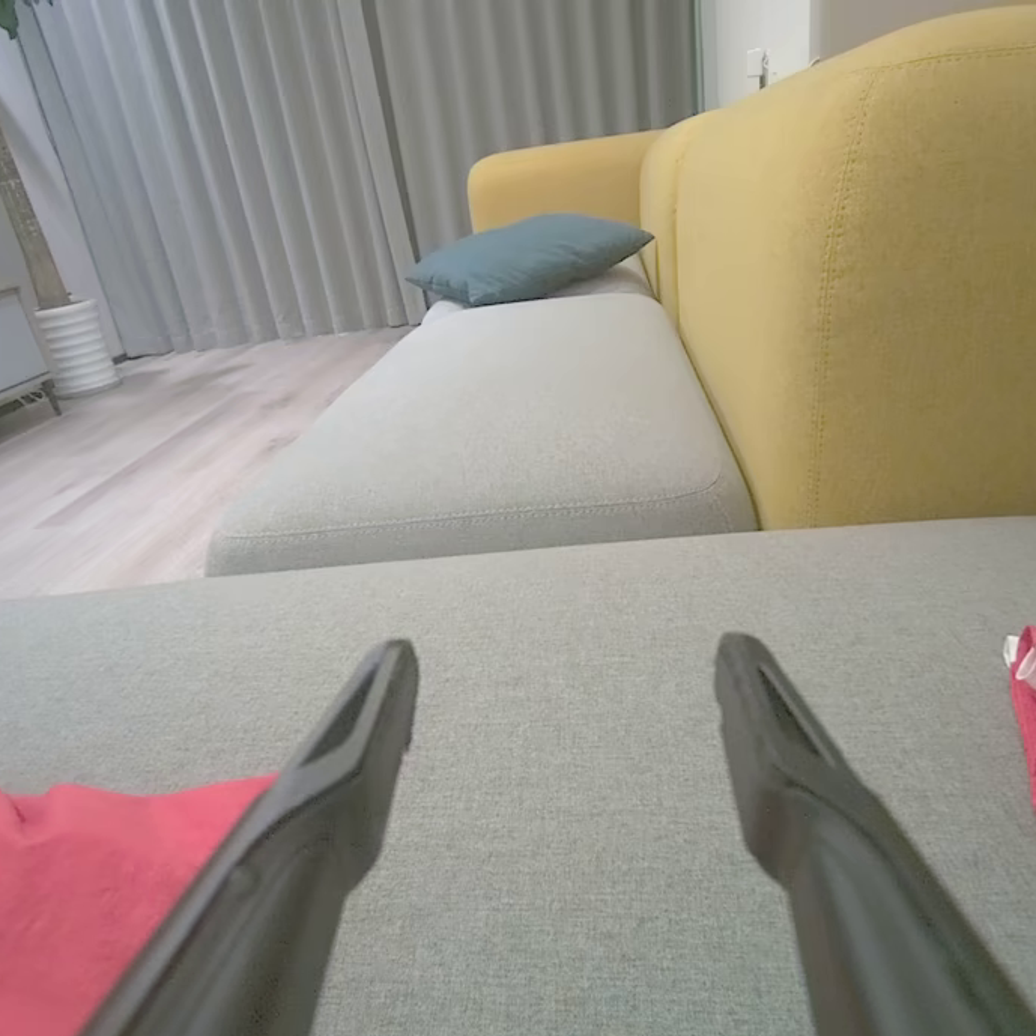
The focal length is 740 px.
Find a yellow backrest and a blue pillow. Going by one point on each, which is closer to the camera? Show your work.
Yellow backrest: pixel (933, 265), depth ~ 51.9 cm
Blue pillow: pixel (518, 260), depth ~ 167.1 cm
Compare the depths: 51.9 < 167.1
Answer: yellow backrest
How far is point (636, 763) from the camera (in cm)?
31.8
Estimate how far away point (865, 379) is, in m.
0.567
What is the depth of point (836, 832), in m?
0.077
